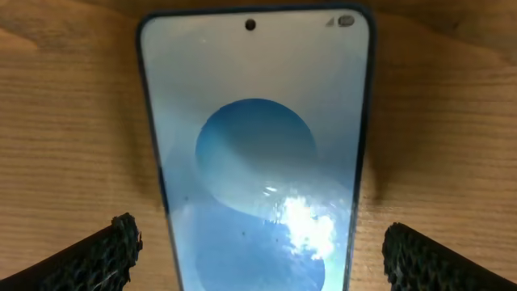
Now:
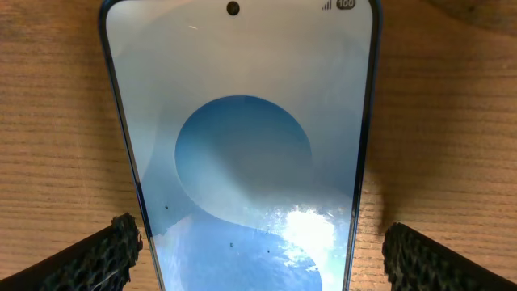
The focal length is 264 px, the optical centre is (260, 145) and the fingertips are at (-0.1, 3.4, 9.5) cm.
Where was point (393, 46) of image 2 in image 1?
[387, 56]
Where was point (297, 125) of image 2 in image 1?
[305, 126]
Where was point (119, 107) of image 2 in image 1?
[150, 109]
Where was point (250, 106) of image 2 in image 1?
[264, 107]
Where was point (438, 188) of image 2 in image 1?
[430, 184]
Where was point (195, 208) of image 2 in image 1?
[211, 198]
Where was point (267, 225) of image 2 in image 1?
[276, 216]
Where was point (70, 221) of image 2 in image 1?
[97, 212]
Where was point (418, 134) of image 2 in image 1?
[412, 134]
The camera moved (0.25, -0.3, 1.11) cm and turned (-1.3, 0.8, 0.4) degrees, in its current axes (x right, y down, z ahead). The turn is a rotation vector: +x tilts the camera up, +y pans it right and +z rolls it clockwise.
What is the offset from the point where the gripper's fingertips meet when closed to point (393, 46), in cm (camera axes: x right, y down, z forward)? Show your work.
Same point in image 1: (387, 56)
Lens distortion: small
Corrected for the turn = (387, 56) rotated by (1.3, -0.8, -0.4) degrees = (383, 49)
Shift in x = 383 − 393 = -10 px
Pixels from centre = 383 − 260 = 123 px
Depth = (focal length × move right − pixels from centre × move ahead) / shift = (264 × 0.25 − 123 × 1.11) / (-10) = (66 − 136.53) / (-10) = -70.53 / (-10) = 7.1 cm
Right of the camera = (x − centre x) × depth / focal length = (393 − 260) × 7.1 / 264 = 3.6 cm
Down from the camera = (y − centre y) × depth / focal length = (46 − 145) × 7.1 / 264 = -2.7 cm
Offset = (right, down, depth) − fingertips = (3.6, -2.7, 7.1) − (-0.1, 3.4, 9.5) = (3.7, -6.1, -2.4) cm
Between the fingers? no
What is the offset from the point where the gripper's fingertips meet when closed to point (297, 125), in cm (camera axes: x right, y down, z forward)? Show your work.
Same point in image 1: (305, 126)
Lens distortion: small
Corrected for the turn = (305, 126) rotated by (1.3, -0.8, -0.4) degrees = (301, 120)
Shift in y = 120 − 125 = -5 px, too small to triangulate
Depth ≈ 7.8 cm
Right of the camera = (x − centre x) × depth / focal length = (297 − 260) × 7.8 / 264 = 1.1 cm
Down from the camera = (y − centre y) × depth / focal length = (125 − 145) × 7.8 / 264 = -0.6 cm
Offset = (right, down, depth) − fingertips = (1.1, -0.6, 7.8) − (-0.1, 3.4, 9.5) = (1.2, -4.0, -1.7) cm
Between the fingers? no
